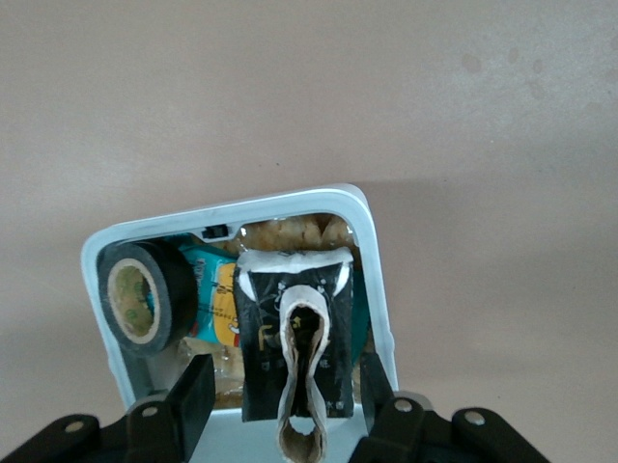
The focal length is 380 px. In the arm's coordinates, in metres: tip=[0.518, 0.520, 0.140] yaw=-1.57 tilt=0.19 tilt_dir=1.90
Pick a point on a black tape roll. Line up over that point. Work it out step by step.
Black tape roll: at (140, 293)
Where the gripper would land: (286, 368)
Gap right in the picture ≈ -0.085 m
Gap up in the picture ≈ 0.022 m
Picture right, in the arm's axes = (cos(yaw), sin(yaw)) = (cos(-1.57), sin(-1.57)) = (0.001, -1.000)
Picture up, in the arm's axes = (-sin(yaw), cos(yaw)) = (1.000, 0.001)
Move = gap right × picture right + gap up × picture up = -0.085 × (0.001, -1.000) + 0.022 × (1.000, 0.001) = (0.022, 0.085) m
Target = tip + move = (0.518, 0.520) + (0.022, 0.085) = (0.540, 0.605) m
Distance to move = √(0.022² + 0.085²) = 0.088 m
Lined up before moving (within 0.02 m)? 0.088 ≥ 0.02, so no
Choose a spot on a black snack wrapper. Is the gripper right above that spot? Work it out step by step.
Black snack wrapper: at (260, 339)
Where the gripper would land: (286, 368)
Gap right in the picture ≈ -0.012 m
Gap up in the picture ≈ 0.013 m
Picture right, in the arm's axes = (cos(yaw), sin(yaw)) = (cos(-1.57), sin(-1.57)) = (0.001, -1.000)
Picture up, in the arm's axes = (-sin(yaw), cos(yaw)) = (1.000, 0.001)
Move = gap right × picture right + gap up × picture up = -0.012 × (0.001, -1.000) + 0.013 × (1.000, 0.001) = (0.013, 0.012) m
Target = tip + move = (0.518, 0.520) + (0.013, 0.012) = (0.531, 0.532) m
Distance to move = √(0.013² + 0.012²) = 0.018 m
Lined up (within 0.02 m)? 0.018 < 0.02, so yes
